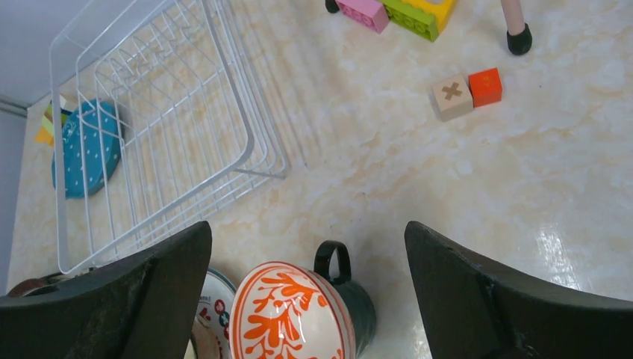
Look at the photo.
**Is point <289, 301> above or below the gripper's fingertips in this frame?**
Point <289, 301> appears below the gripper's fingertips in the frame.

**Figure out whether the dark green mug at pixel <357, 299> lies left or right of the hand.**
It's right for the dark green mug at pixel <357, 299>.

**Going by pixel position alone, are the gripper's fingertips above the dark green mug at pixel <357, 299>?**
Yes.

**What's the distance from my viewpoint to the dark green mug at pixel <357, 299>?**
Around 297 mm.

